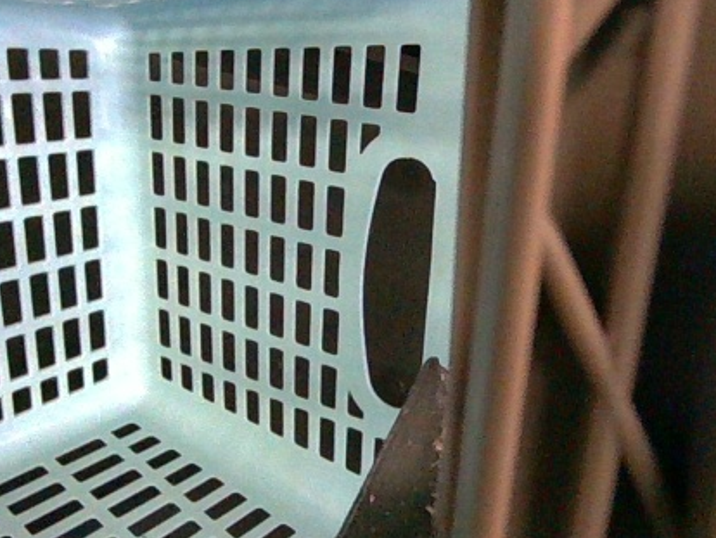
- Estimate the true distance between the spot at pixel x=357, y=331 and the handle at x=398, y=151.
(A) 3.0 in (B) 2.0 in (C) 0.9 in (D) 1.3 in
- (A)
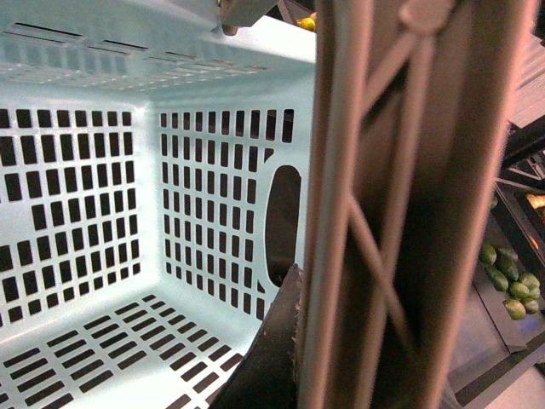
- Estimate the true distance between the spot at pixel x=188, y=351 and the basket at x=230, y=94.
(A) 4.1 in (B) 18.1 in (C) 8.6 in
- (C)
